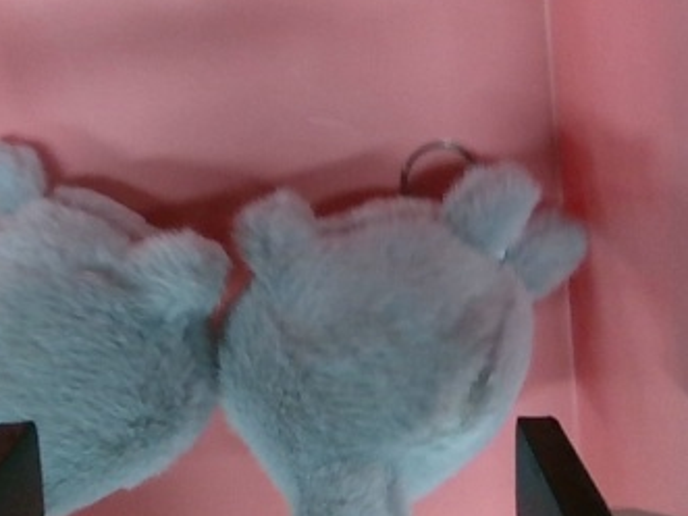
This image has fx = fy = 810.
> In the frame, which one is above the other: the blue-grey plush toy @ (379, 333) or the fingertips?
the blue-grey plush toy @ (379, 333)
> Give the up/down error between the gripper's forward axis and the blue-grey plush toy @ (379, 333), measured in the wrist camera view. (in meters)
up: 0.005 m
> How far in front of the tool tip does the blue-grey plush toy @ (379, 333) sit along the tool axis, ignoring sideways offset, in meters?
0.043 m
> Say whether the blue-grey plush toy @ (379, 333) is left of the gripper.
no
